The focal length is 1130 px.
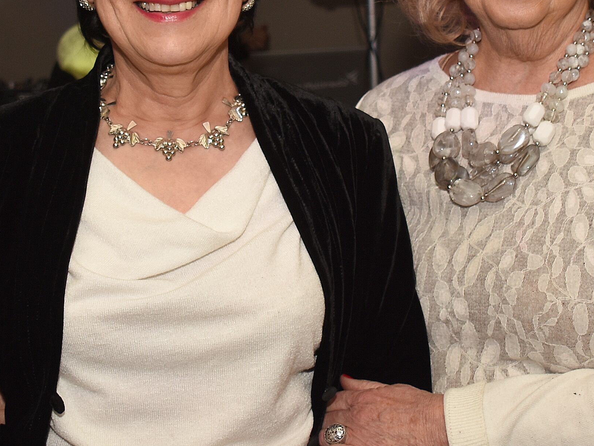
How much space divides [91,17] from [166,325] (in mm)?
560

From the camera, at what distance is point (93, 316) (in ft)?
5.24

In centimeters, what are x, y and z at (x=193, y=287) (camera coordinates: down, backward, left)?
(9, -160, 15)

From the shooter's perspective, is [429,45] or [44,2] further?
[44,2]

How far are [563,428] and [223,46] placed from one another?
738 mm

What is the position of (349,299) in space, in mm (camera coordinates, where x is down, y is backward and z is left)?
(112, -1704, -75)

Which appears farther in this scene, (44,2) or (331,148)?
(44,2)

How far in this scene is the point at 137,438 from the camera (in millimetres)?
1593

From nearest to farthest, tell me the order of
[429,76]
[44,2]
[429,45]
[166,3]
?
1. [166,3]
2. [429,76]
3. [429,45]
4. [44,2]

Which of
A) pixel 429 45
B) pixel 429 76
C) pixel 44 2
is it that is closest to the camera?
pixel 429 76

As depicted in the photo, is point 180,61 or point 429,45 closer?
point 180,61

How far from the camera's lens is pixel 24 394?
1619 millimetres

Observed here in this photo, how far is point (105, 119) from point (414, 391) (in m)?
0.63

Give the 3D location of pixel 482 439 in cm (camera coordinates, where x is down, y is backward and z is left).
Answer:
(29, -161, -25)

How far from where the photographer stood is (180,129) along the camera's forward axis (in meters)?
1.75

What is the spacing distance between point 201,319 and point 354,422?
269mm

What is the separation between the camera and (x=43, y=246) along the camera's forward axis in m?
1.63

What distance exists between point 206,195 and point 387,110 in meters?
0.44

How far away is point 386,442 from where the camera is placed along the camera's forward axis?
1652mm

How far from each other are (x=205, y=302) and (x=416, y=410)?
34 centimetres

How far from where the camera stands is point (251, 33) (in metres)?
2.04

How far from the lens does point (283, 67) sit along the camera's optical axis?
137 inches

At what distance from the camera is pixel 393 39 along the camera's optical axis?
5540mm
